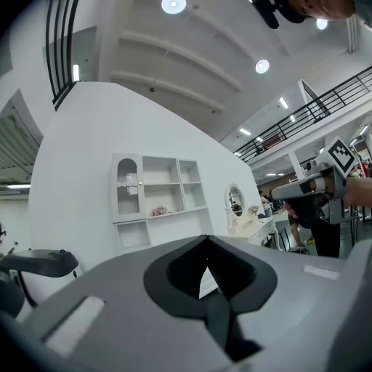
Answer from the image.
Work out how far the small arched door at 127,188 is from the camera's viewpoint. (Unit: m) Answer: 0.95 metres
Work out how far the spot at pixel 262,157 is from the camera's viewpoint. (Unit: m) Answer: 3.55 metres
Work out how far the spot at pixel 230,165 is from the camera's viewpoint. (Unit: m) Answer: 2.10 metres
